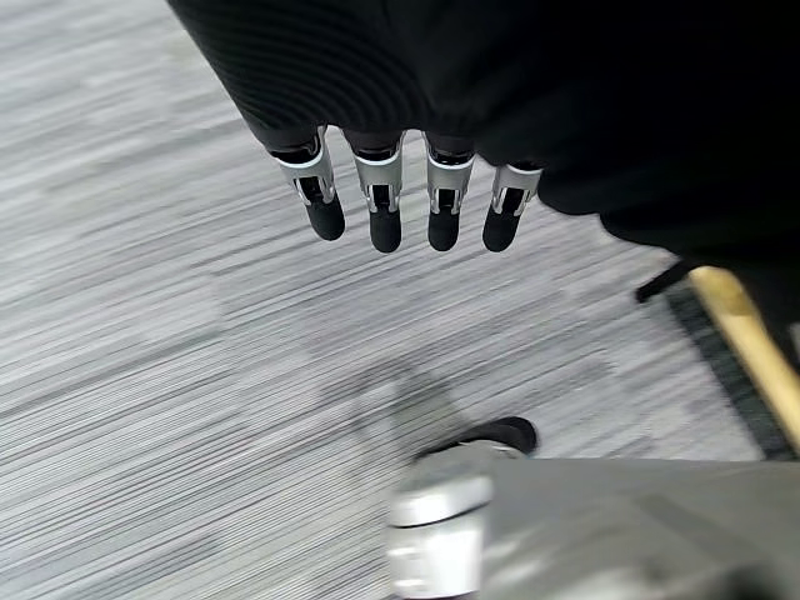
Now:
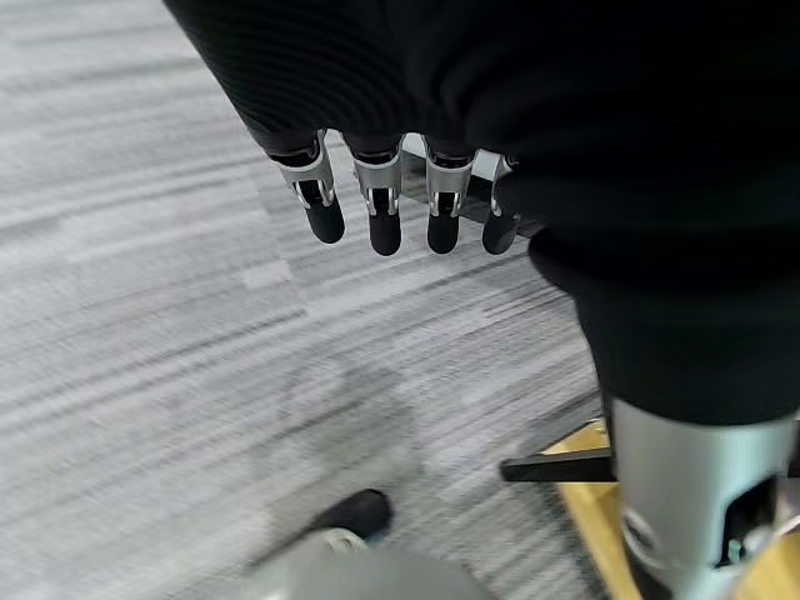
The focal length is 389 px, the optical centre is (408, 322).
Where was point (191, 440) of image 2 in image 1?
[370, 268]
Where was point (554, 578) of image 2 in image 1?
[689, 378]
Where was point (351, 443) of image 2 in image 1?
[497, 271]
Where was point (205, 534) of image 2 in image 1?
[388, 333]
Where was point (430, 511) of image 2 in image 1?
[571, 324]
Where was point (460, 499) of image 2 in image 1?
[599, 315]
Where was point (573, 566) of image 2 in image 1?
[710, 371]
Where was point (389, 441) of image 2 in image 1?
[529, 271]
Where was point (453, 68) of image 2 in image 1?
on the gripper
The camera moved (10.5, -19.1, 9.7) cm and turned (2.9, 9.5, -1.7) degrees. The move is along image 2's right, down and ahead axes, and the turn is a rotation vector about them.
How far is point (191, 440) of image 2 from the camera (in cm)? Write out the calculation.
In image 1: (370, 268)
Lens distortion: small
Corrected for the turn = (370, 268) rotated by (-2.9, -9.5, 1.7) degrees = (305, 285)
Shift in y = 285 - 440 = -155 px
Pixels from centre = 285 - 322 = -37 px
Depth = (focal length * move down - pixels from centre * move ahead) / shift = (389 * (-19.1) - (-37) * 9.7) / (-155) = (-7429.9 - (-358.9)) / (-155) = -7071 / (-155) = 45.6 cm
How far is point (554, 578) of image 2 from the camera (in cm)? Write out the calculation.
In image 1: (689, 378)
Lens distortion: small
Corrected for the turn = (689, 378) rotated by (-2.9, -9.5, 1.7) degrees = (601, 399)
Shift in y = 399 - 578 = -179 px
Pixels from centre = 399 - 322 = 77 px
Depth = (focal length * move down - pixels from centre * move ahead) / shift = (389 * (-19.1) - 77 * 9.7) / (-179) = (-7429.9 - 746.9) / (-179) = -8176.8 / (-179) = 45.7 cm
